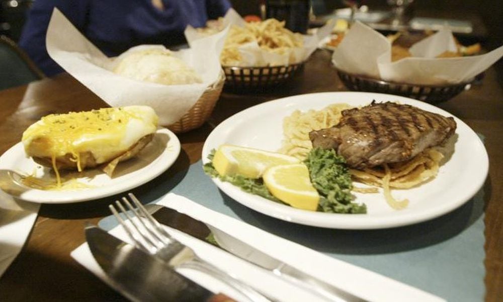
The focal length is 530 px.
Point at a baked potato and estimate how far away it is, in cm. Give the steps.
Pixel: (90, 138)
Endpoints: (24, 148), (156, 127)
Size in pixels = √((156 - 24)² + (148 - 127)²) = 134 px
Real size ≈ 13.2 cm
Depth = focal length × real size / size in pixels = 530 × 13.2 / 134 = 52.2 cm
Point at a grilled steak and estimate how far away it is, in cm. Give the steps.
Pixel: (384, 133)
Endpoints: (312, 141), (455, 126)
Size in pixels = √((455 - 312)² + (141 - 126)²) = 144 px
Real size ≈ 14.5 cm
Depth = focal length × real size / size in pixels = 530 × 14.5 / 144 = 53.4 cm
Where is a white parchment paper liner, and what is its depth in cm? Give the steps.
Pixel: (126, 87)
Endpoints: (47, 51), (213, 82)
Size in pixels = √((213 - 47)² + (82 - 51)²) = 169 px
Real size ≈ 20.4 cm
Depth = focal length × real size / size in pixels = 530 × 20.4 / 169 = 64.0 cm
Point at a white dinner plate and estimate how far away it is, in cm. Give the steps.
Pixel: (379, 213)
Endpoints: (206, 140), (482, 184)
Size in pixels = √((482 - 206)² + (184 - 140)²) = 279 px
Real size ≈ 26.6 cm
Depth = focal length × real size / size in pixels = 530 × 26.6 / 279 = 50.5 cm
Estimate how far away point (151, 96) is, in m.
0.601
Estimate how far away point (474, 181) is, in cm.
46.7
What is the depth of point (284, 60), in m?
0.772
